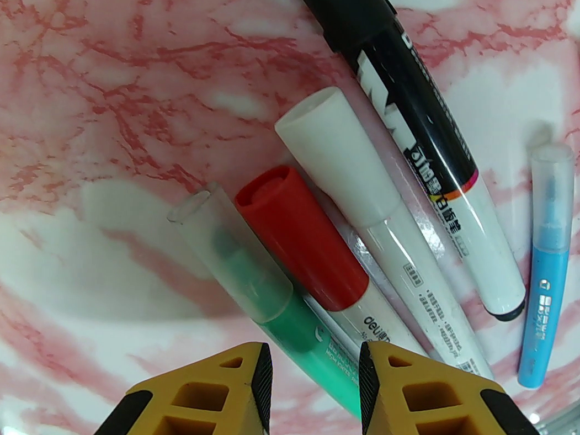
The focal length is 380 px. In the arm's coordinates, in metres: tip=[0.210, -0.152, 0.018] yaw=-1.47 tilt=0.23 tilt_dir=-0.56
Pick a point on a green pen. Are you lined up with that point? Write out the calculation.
Green pen: pixel (236, 253)
Going straight down, the gripper lands at: (294, 342)
Error right in the image ≈ -0.012 m
Error up in the image ≈ 0.027 m
Image right, in the arm's axes = (cos(yaw), sin(yaw)) = (cos(-1.47), sin(-1.47)) = (0.101, -0.995)
Image up, in the arm's axes = (-sin(yaw), cos(yaw)) = (0.995, 0.101)
Move = error right × image right + error up × image up = -0.012 × (0.101, -0.995) + 0.027 × (0.995, 0.101) = (0.026, 0.015) m
New position = tip + move = (0.210, -0.152) + (0.026, 0.015) = (0.236, -0.137) m
Length of the move = √(0.026² + 0.015²) = 0.030 m
Lined up (within 0.02 m)? 0.030 ≥ 0.02, so no
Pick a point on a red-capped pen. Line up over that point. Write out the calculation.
Red-capped pen: pixel (297, 237)
Going straight down, the gripper lands at: (294, 342)
Error right in the image ≈ 0.001 m
Error up in the image ≈ 0.032 m
Image right, in the arm's axes = (cos(yaw), sin(yaw)) = (cos(-1.47), sin(-1.47)) = (0.101, -0.995)
Image up, in the arm's axes = (-sin(yaw), cos(yaw)) = (0.995, 0.101)
Move = error right × image right + error up × image up = 0.001 × (0.101, -0.995) + 0.032 × (0.995, 0.101) = (0.032, 0.002) m
New position = tip + move = (0.210, -0.152) + (0.032, 0.002) = (0.242, -0.150) m
Length of the move = √(0.032² + 0.002²) = 0.032 m
Lined up already (within 0.02 m)? 0.032 ≥ 0.02, so no
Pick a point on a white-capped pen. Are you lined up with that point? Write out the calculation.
White-capped pen: pixel (346, 176)
Going straight down, the gripper lands at: (294, 342)
Error right in the image ≈ 0.013 m
Error up in the image ≈ 0.046 m
Image right, in the arm's axes = (cos(yaw), sin(yaw)) = (cos(-1.47), sin(-1.47)) = (0.101, -0.995)
Image up, in the arm's axes = (-sin(yaw), cos(yaw)) = (0.995, 0.101)
Move = error right × image right + error up × image up = 0.013 × (0.101, -0.995) + 0.046 × (0.995, 0.101) = (0.047, -0.008) m
New position = tip + move = (0.210, -0.152) + (0.047, -0.008) = (0.257, -0.160) m
Length of the move = √(0.047² + (-0.008)²) = 0.048 m
Lined up (within 0.02 m)? 0.048 ≥ 0.02, so no
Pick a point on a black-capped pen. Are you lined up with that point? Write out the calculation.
Black-capped pen: pixel (357, 54)
Going straight down, the gripper lands at: (294, 342)
Error right in the image ≈ 0.014 m
Error up in the image ≈ 0.072 m
Image right, in the arm's axes = (cos(yaw), sin(yaw)) = (cos(-1.47), sin(-1.47)) = (0.101, -0.995)
Image up, in the arm's axes = (-sin(yaw), cos(yaw)) = (0.995, 0.101)
Move = error right × image right + error up × image up = 0.014 × (0.101, -0.995) + 0.072 × (0.995, 0.101) = (0.073, -0.007) m
New position = tip + move = (0.210, -0.152) + (0.073, -0.007) = (0.283, -0.159) m
Length of the move = √(0.073² + (-0.007)²) = 0.073 m
Lined up (within 0.02 m)? 0.073 ≥ 0.02, so no
